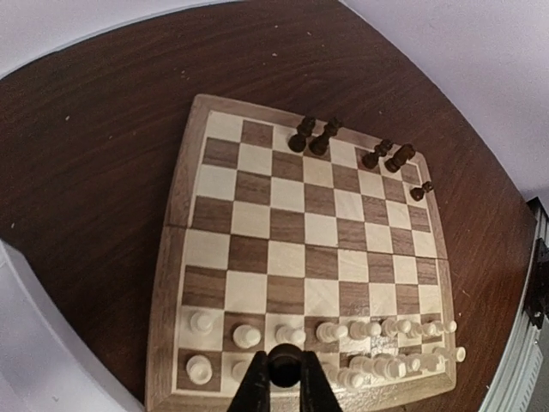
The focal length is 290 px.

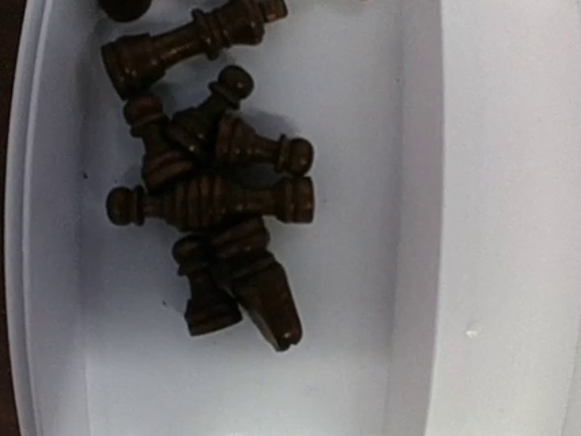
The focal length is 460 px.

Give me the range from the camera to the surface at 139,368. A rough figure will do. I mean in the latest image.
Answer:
13 centimetres
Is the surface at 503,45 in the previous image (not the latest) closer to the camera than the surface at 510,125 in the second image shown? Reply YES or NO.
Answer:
NO
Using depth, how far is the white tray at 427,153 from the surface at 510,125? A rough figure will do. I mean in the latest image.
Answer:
5 centimetres
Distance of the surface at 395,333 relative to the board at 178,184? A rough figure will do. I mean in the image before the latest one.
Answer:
22 centimetres
